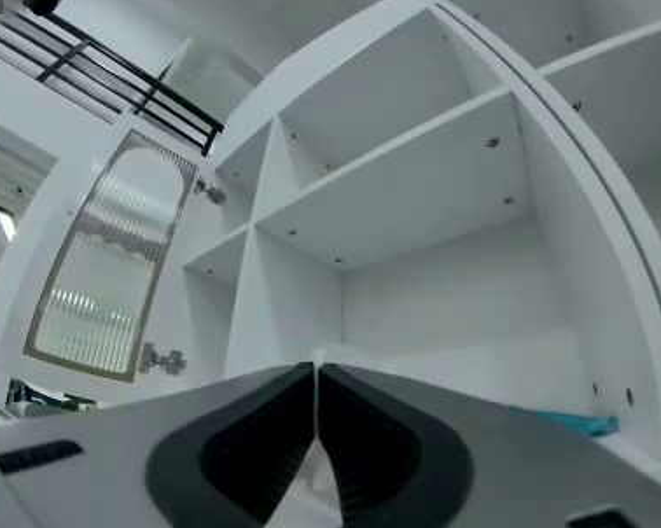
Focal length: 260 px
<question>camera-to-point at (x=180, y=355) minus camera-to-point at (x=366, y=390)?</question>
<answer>~17.0 inches</answer>
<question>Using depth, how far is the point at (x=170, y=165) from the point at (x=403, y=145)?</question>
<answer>~24.5 inches</answer>
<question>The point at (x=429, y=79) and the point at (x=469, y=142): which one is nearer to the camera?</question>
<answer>The point at (x=469, y=142)</answer>
